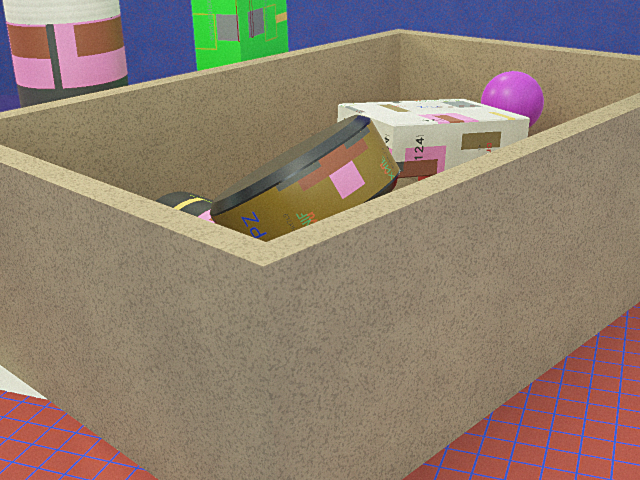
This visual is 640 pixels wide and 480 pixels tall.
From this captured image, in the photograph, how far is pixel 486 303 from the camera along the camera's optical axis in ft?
1.212

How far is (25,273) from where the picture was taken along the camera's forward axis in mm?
394

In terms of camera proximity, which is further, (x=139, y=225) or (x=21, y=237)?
(x=21, y=237)

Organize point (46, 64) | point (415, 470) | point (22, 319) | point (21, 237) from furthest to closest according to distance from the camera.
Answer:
1. point (46, 64)
2. point (22, 319)
3. point (21, 237)
4. point (415, 470)

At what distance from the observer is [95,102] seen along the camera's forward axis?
48.9 centimetres

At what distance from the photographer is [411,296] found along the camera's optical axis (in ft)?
1.073

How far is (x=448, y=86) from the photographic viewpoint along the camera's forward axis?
64.8 centimetres

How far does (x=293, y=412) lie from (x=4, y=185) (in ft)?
0.585

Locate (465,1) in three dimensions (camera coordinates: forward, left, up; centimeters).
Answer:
(365.3, -61.8, 101.4)

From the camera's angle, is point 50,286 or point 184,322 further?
point 50,286

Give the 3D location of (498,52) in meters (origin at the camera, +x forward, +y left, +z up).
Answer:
(0.609, -0.126, 0.133)

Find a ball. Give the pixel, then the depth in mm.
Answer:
(515,95), 540 mm

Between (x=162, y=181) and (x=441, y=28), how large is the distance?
3350mm

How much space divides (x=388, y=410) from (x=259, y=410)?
0.066m

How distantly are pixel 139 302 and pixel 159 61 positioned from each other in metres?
3.764

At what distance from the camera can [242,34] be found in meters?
0.627

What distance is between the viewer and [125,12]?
386.9cm

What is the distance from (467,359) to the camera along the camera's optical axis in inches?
14.55
